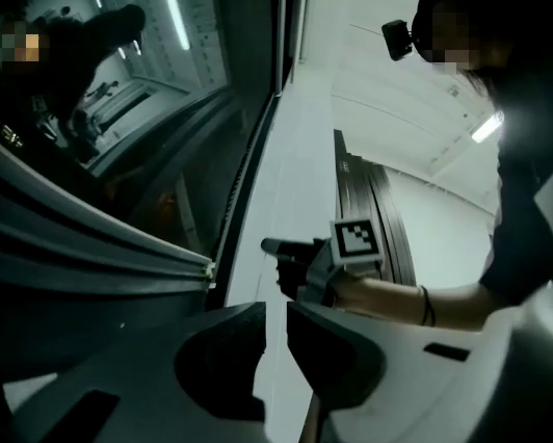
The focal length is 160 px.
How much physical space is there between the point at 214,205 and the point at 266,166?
246 mm

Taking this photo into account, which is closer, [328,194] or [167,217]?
[167,217]

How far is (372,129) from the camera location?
1.435m

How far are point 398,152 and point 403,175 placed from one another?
371 millimetres

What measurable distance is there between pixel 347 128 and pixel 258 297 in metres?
1.879

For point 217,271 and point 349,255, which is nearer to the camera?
point 349,255

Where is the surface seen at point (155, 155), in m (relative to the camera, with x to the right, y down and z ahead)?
(-0.139, -0.077, 0.146)

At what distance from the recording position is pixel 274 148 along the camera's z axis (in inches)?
20.06

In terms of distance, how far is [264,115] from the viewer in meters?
0.492

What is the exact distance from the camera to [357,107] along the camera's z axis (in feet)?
4.158

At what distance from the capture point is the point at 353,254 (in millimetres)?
187

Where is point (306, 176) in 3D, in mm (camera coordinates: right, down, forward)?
(92, -141, 474)

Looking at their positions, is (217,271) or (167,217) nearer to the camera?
(167,217)

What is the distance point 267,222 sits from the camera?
0.415m

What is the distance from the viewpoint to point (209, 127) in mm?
236

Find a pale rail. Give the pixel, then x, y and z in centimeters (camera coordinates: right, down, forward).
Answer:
(207, 267), at (-13.8, 9.2, 29.0)

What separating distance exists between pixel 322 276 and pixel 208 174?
0.249 metres

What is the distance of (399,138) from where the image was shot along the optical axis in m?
1.418
